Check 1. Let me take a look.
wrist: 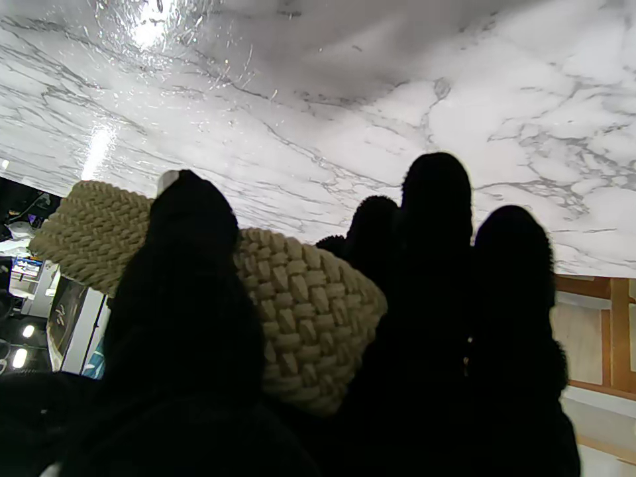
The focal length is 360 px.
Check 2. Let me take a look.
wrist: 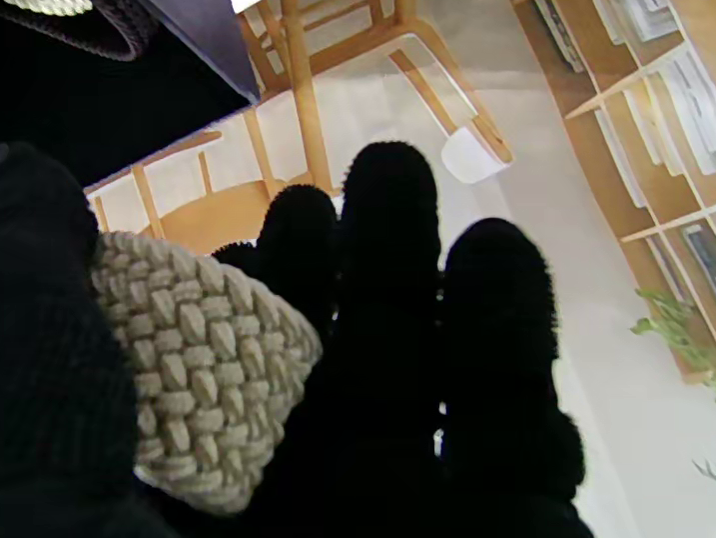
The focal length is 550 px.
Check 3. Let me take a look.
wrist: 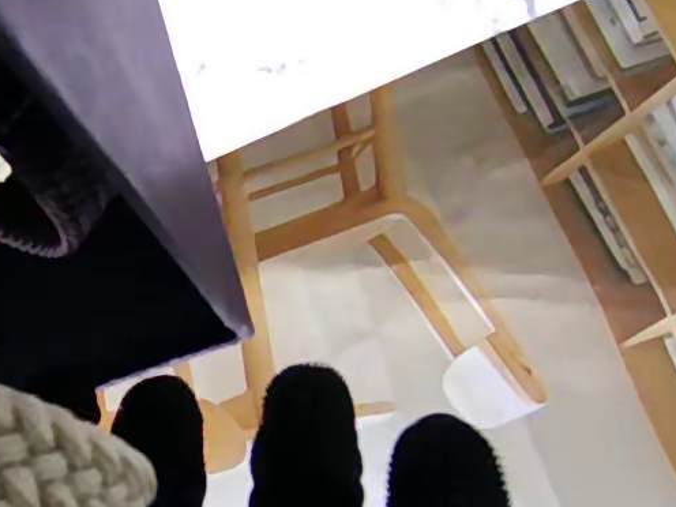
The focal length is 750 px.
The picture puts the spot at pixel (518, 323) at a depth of 49.1 cm.
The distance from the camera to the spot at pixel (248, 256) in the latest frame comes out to 50.7 cm.
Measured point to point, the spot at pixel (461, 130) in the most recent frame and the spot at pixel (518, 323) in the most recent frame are 14.2 cm apart.
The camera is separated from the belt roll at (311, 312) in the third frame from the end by 8.4 cm.
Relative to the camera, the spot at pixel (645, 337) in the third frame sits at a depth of 49.4 cm.
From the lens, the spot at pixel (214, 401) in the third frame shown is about 46.5 cm away.
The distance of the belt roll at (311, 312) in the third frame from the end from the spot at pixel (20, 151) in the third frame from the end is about 57.5 cm.
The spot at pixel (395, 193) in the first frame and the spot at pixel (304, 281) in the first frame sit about 23.1 cm from each other.
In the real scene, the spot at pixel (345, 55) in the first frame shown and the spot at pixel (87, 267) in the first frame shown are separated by 13.2 cm, point to point.
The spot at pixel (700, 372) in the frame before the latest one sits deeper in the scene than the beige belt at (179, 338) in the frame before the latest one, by 36.8 cm.
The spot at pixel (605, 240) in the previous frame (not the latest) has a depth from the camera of 47.7 cm.
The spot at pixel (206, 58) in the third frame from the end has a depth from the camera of 19.4 cm.
